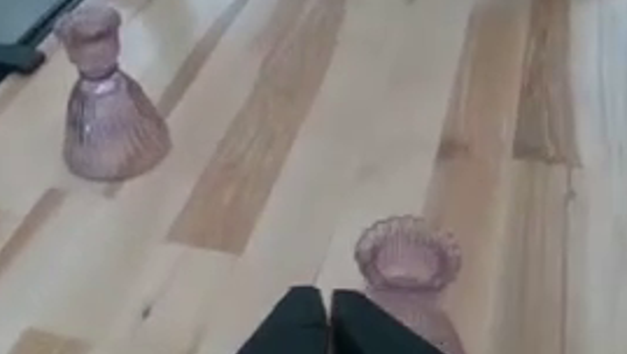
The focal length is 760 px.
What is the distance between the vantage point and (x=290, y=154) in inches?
18.09

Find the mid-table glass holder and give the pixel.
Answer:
(409, 266)

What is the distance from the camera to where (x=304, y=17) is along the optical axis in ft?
1.926

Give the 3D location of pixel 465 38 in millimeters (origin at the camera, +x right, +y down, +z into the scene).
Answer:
(107, -99, 554)

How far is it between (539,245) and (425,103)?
5.32 inches

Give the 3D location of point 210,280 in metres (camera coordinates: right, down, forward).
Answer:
(-0.053, 0.053, 0.384)

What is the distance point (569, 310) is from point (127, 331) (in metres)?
0.210

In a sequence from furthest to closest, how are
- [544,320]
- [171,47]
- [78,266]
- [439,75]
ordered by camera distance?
[171,47] → [439,75] → [78,266] → [544,320]

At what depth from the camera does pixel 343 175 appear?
17.44 inches

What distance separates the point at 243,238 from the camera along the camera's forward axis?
406 mm

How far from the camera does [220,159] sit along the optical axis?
1.507ft

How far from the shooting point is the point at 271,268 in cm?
38.9

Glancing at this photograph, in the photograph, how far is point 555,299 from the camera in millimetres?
371

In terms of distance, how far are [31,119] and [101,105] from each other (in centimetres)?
8.7

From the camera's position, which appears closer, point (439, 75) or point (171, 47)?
point (439, 75)

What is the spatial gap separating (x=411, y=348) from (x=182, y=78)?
1.522ft

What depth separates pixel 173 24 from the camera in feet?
1.929

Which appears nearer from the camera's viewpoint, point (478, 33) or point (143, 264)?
point (143, 264)
